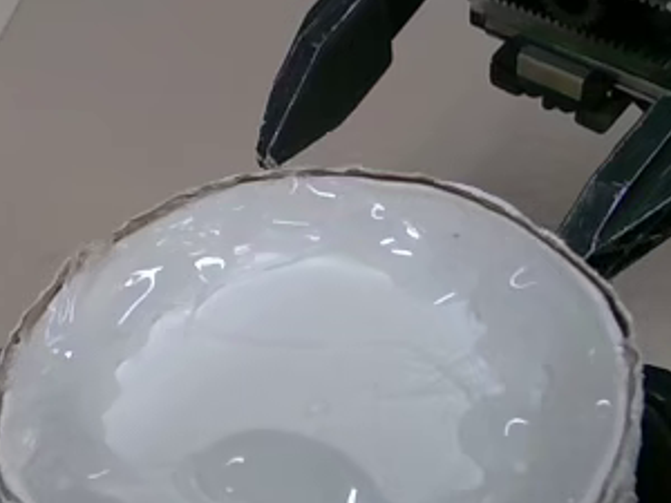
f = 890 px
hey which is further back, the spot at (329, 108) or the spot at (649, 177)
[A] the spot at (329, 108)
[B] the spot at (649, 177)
[A]
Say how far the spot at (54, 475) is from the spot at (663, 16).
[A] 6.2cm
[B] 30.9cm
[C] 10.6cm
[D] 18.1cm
[D]
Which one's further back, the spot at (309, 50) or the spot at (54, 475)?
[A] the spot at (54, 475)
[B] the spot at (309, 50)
[B]
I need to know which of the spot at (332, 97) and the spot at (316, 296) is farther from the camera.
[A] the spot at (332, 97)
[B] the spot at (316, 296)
[A]
